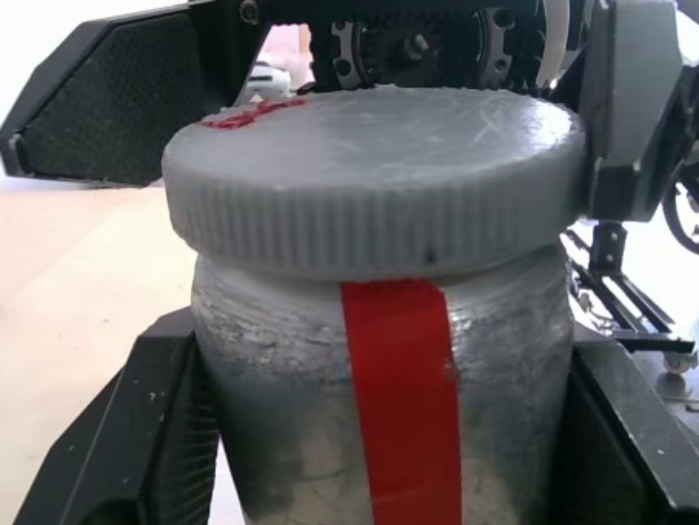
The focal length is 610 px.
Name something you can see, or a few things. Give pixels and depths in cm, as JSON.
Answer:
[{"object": "jar", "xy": [382, 465], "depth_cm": 6.5}]

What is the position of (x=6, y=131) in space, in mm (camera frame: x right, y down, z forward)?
(-41, -16, 71)

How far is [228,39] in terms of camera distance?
0.411ft

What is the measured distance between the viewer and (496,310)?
0.062m

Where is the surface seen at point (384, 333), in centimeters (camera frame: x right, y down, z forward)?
(0.3, 0.7, 6.0)

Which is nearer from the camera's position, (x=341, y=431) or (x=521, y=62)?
(x=341, y=431)

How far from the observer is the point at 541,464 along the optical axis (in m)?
0.072

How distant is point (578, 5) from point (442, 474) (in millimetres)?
109

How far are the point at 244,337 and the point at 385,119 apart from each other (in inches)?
1.26

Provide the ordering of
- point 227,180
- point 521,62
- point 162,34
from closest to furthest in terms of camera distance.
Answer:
point 227,180
point 162,34
point 521,62

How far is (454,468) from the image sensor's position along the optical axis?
2.58 inches

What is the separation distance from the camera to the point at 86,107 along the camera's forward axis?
80 millimetres

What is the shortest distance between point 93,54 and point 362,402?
0.192ft

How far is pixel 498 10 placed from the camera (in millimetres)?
127

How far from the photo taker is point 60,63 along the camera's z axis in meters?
0.079

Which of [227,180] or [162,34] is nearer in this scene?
[227,180]

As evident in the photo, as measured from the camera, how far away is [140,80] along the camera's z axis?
0.301ft
